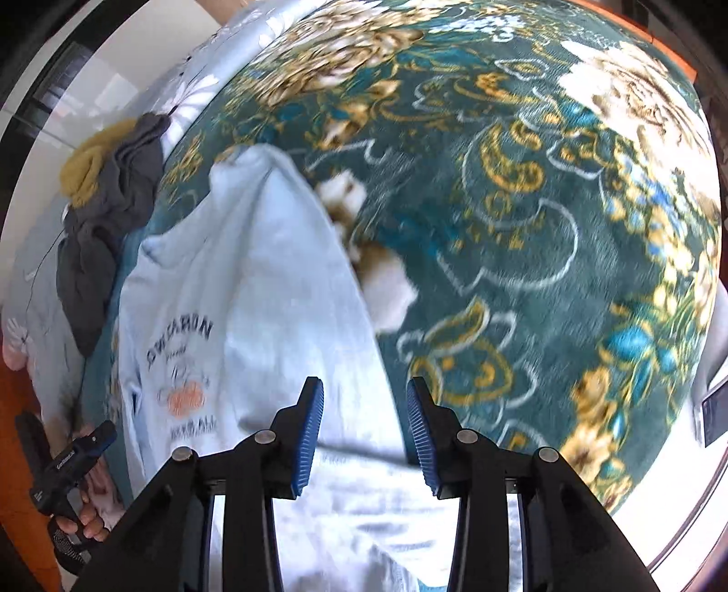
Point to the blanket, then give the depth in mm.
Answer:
(523,227), 144 mm

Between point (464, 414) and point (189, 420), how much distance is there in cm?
23.1

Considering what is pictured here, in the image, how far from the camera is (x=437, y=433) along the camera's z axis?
0.080m

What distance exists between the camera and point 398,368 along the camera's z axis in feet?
0.517

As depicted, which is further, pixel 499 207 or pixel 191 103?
pixel 191 103

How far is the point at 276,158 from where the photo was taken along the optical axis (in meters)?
0.219

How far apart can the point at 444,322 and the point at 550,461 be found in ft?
0.332

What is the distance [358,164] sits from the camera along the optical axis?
0.195m

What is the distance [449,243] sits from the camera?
0.159 metres

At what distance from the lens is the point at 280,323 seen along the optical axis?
17.7 centimetres

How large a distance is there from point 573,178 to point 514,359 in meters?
0.132

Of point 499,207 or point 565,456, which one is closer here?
point 565,456

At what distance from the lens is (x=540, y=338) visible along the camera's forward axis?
0.434 feet

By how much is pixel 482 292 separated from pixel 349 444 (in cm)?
11.9

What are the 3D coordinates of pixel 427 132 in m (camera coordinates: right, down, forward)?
(0.048, -0.138, 0.177)

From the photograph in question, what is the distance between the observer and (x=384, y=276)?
17.1 cm

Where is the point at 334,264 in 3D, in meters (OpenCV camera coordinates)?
(-0.019, -0.031, 0.178)
